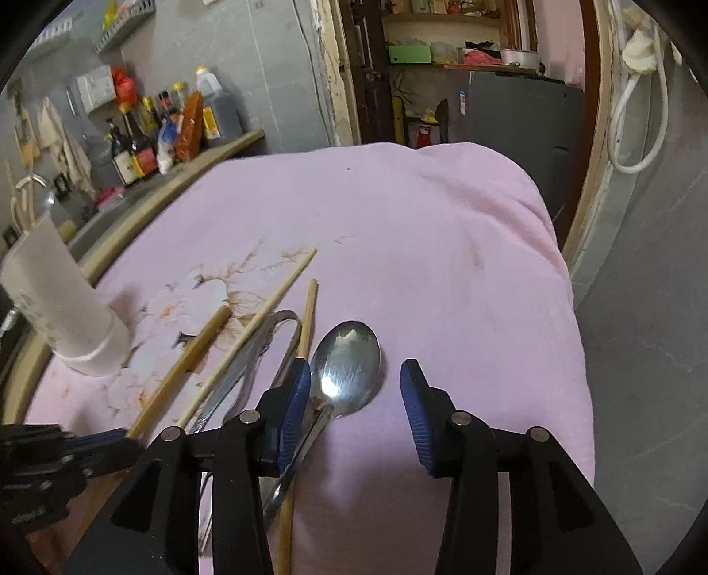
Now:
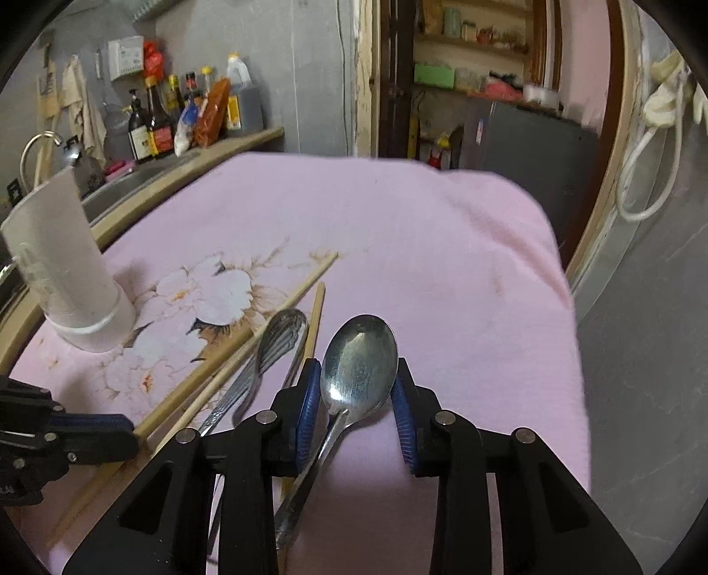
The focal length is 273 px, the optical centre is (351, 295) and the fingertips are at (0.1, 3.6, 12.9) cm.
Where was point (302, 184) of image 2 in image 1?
[276, 184]
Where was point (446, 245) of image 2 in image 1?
[421, 223]
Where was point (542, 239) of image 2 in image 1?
[526, 201]
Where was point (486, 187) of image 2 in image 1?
[463, 156]
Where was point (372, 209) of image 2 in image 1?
[345, 199]
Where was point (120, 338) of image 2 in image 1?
[118, 359]
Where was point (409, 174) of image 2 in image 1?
[382, 156]
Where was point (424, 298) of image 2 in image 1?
[401, 281]
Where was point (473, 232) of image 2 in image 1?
[450, 205]
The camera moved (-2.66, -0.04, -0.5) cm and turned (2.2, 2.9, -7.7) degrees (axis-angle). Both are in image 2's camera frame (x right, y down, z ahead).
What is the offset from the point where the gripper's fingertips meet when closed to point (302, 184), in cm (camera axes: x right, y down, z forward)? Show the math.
Match in image 1: (276, 184)
Lens distortion: small
Without the rotation = (276, 184) rotated by (-2.2, -2.9, 7.7) degrees = (277, 185)
Shift in x = 277 − 302 = -25 px
Pixels from centre = 277 − 351 = -74 px
Depth = (focal length × move right − pixels from centre × move ahead) ÷ shift = (273 × (-2.66) − (-74) × (-0.5)) ÷ (-25) = (-726.18 − 37) ÷ (-25) = -763.18 ÷ (-25) = 30.5 cm
Right of the camera ≈ -5.9 cm
Down from the camera ≈ -13.4 cm
From the fingertips = (right, down, depth) − fingertips = (-5.9, -13.4, 30.5) − (0.1, 3.6, 12.9) = (-6.0, -17.0, 17.6) cm
Between the fingers? no
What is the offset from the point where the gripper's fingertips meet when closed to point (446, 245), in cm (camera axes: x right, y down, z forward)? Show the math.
Match in image 1: (421, 223)
Lens distortion: small
Without the rotation = (421, 223) rotated by (-2.2, -2.9, 7.7) degrees = (414, 244)
Shift in x = 414 − 446 = -32 px
Pixels from centre = 414 − 351 = 63 px
Depth = (focal length × move right − pixels from centre × move ahead) ÷ shift = (273 × (-2.66) − 63 × (-0.5)) ÷ (-32) = (-726.18 − (-31.5)) ÷ (-32) = -694.68 ÷ (-32) = 21.7 cm
Right of the camera ≈ 8.0 cm
Down from the camera ≈ -4.2 cm
From the fingertips = (right, down, depth) − fingertips = (8.0, -4.2, 21.7) − (0.1, 3.6, 12.9) = (7.9, -7.8, 8.8) cm
Between the fingers? no
